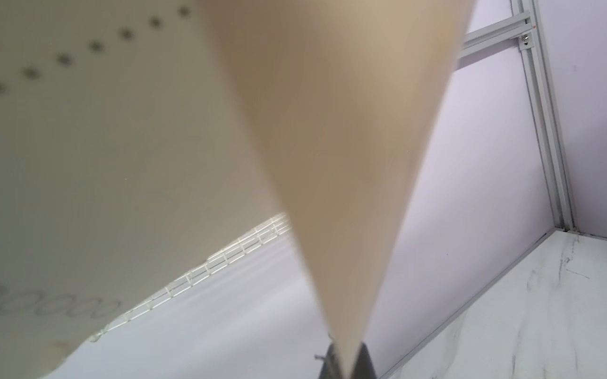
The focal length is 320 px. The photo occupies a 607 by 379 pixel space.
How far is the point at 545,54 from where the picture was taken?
19.99 inches

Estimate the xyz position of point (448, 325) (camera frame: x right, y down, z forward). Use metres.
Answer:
(0.238, 0.207, 0.490)

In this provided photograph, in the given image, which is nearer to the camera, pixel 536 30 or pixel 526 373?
pixel 526 373

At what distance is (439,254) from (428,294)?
0.215 ft

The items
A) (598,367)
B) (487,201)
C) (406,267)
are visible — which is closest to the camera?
(598,367)

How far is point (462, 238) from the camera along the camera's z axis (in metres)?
0.523

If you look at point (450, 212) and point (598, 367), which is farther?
point (450, 212)

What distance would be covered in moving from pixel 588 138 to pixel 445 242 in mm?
322

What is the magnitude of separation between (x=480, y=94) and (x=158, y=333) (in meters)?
0.566

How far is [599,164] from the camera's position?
0.499 metres

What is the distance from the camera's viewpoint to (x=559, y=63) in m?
0.497

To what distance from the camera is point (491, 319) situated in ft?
1.516

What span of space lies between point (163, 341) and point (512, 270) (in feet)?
1.810

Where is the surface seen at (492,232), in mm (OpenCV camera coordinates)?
(353, 75, 544)

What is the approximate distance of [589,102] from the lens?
0.478 m

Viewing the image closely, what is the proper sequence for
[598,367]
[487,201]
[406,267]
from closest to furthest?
[598,367] < [406,267] < [487,201]

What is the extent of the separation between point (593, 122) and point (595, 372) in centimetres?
38.5

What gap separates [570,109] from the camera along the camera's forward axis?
1.670ft

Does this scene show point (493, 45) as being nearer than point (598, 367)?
No

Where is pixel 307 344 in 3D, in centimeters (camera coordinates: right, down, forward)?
(1.0, 19.7, 44.2)

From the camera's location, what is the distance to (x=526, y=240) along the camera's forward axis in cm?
57.7

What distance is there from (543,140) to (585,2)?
22.6cm

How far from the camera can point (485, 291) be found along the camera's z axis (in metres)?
0.519
